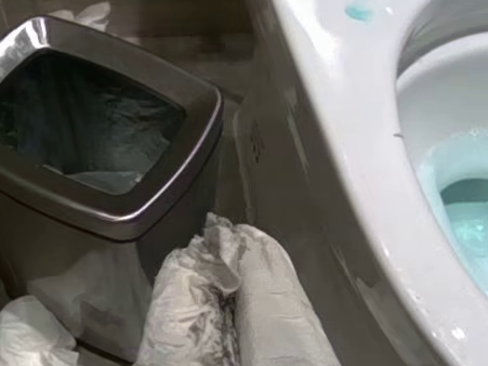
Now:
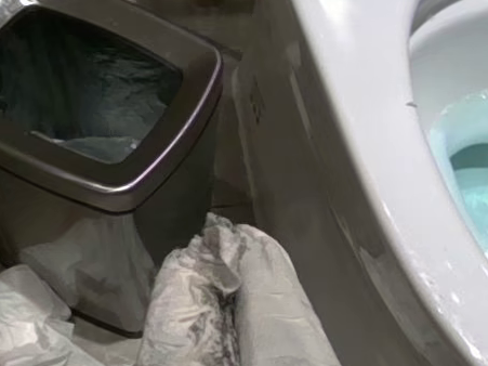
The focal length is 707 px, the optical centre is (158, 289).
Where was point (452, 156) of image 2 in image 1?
[442, 190]
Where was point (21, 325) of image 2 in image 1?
[27, 355]
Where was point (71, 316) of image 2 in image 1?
[76, 346]
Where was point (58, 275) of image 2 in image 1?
[64, 306]
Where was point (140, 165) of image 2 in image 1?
[144, 195]
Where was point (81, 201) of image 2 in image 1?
[88, 230]
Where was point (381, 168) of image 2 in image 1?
[370, 193]
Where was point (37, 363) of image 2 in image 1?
out of view
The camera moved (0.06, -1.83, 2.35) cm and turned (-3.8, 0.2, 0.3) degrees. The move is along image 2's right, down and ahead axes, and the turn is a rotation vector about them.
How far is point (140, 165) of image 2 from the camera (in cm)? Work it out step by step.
In image 1: (144, 195)
Lens distortion: small
Without the rotation = (144, 195) rotated by (3.8, -0.2, -0.3) degrees = (141, 147)
Shift in y = 147 - 165 = -18 px
Pixels from centre = 147 - 289 = -142 px
Depth = (focal length * move down - pixels from centre * move ahead) / shift = (707 * (-1.83) - (-142) * 2.35) / (-18) = (-1293.81 - (-333.7)) / (-18) = -960.11 / (-18) = 53.3 cm
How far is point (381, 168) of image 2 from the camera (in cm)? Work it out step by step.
In image 1: (370, 193)
Lens distortion: small
Without the rotation = (370, 193) rotated by (3.8, -0.2, -0.3) degrees = (369, 144)
Shift in y = 144 - 168 = -24 px
Pixels from centre = 144 - 289 = -145 px
Depth = (focal length * move down - pixels from centre * move ahead) / shift = (707 * (-1.83) - (-145) * 2.35) / (-24) = (-1293.81 - (-340.75)) / (-24) = -953.06 / (-24) = 39.7 cm
